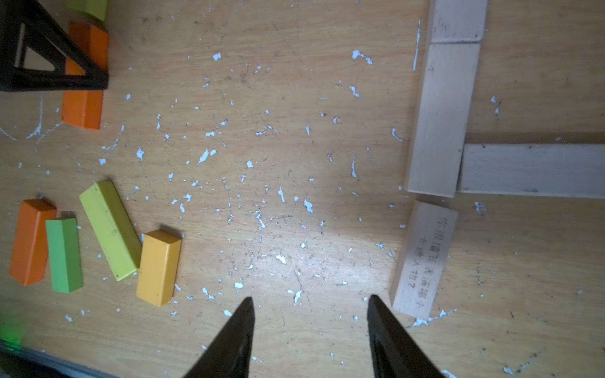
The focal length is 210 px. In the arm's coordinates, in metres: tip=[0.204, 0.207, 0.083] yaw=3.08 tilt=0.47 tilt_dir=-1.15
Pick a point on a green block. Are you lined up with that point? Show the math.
Green block: at (104, 208)
Spot straight below the gripper: (328, 250)
Error right in the image ≈ -0.215 m
Error up in the image ≈ 0.027 m
Image right, in the arm's axes = (cos(yaw), sin(yaw)) = (cos(3.08), sin(3.08)) = (-0.998, 0.062)
Image up, in the arm's axes = (-sin(yaw), cos(yaw)) = (-0.062, -0.998)
Move = error right × image right + error up × image up = -0.215 × (-0.998, 0.062) + 0.027 × (-0.062, -0.998) = (0.213, -0.040) m
New position = tip + move = (0.204, 0.207) + (0.213, -0.040) = (0.417, 0.167) m
Length of the move = √(0.213² + (-0.040)²) = 0.217 m
Lined up (within 0.02 m)? 0.217 ≥ 0.02, so no
